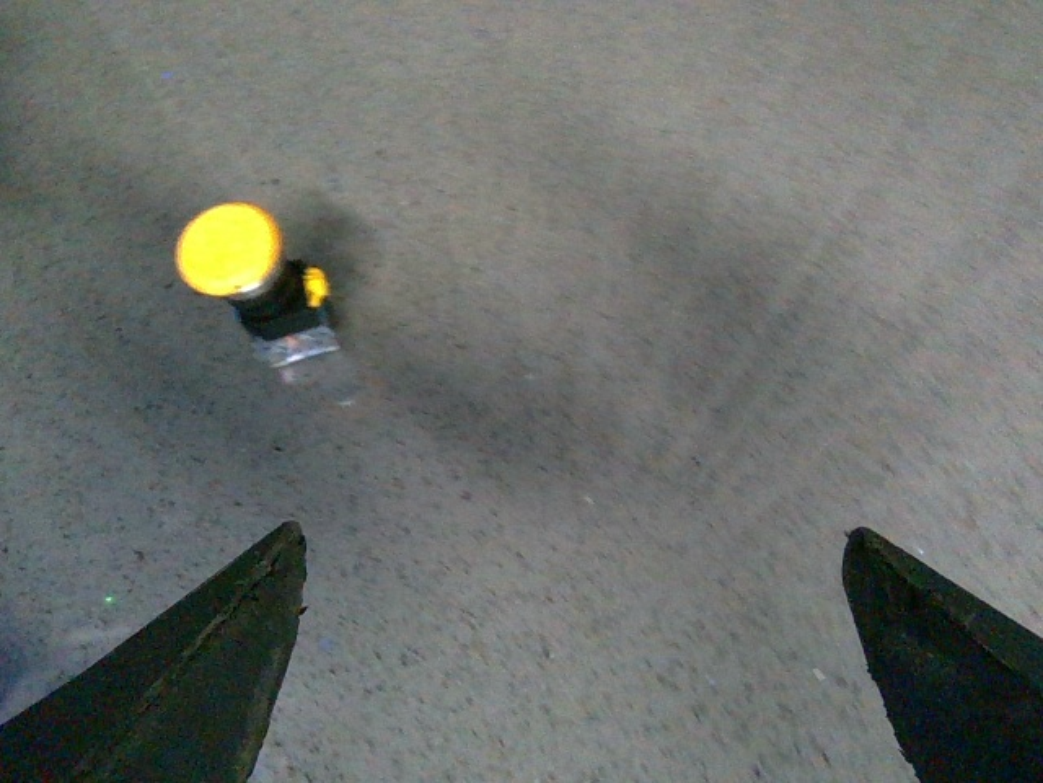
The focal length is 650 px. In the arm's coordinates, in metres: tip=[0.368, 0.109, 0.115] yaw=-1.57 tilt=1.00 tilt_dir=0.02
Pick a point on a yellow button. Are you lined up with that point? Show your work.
Yellow button: pixel (230, 248)
Where the gripper would land if lowered vertically: (551, 653)
Error right in the picture ≈ -0.119 m
Error up in the picture ≈ 0.130 m
Picture right, in the arm's axes = (cos(yaw), sin(yaw)) = (cos(-1.57), sin(-1.57)) = (0.001, -1.000)
Picture up, in the arm's axes = (-sin(yaw), cos(yaw)) = (1.000, 0.001)
Move = error right * picture right + error up * picture up = -0.119 * (0.001, -1.000) + 0.130 * (1.000, 0.001) = (0.130, 0.119) m
Goal = tip + move = (0.368, 0.109) + (0.130, 0.119) = (0.498, 0.228) m
Length of the move = sqrt(0.130^2 + 0.119^2) = 0.176 m
Lined up (within 0.02 m)? 0.176 >= 0.02, so no
